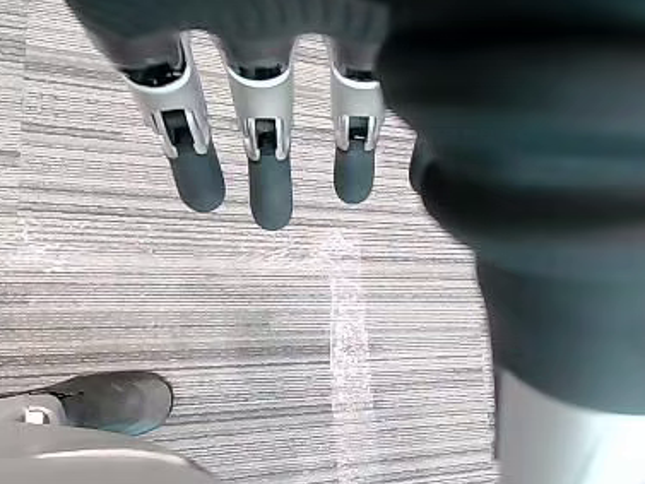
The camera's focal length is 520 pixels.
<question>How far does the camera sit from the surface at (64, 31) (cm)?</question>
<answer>56.0 centimetres.</answer>
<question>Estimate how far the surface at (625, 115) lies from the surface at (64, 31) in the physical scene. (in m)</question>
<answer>0.629 metres.</answer>
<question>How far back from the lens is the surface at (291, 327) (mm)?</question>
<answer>576 millimetres.</answer>
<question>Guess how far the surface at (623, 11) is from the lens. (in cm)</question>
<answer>4.6 centimetres.</answer>
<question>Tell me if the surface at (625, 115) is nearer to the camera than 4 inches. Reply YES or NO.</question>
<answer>YES.</answer>
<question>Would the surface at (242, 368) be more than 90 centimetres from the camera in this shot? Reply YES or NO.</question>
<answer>NO.</answer>
